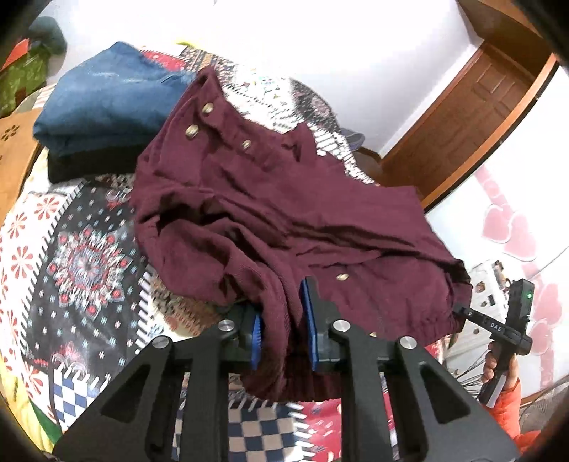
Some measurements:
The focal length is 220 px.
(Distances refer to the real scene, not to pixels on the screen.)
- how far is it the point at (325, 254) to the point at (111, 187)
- 30.8 centimetres or so.
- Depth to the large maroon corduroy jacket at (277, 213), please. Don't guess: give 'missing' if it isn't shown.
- I'd say 28.7 centimetres.
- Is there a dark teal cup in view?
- no
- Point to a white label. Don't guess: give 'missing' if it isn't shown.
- missing
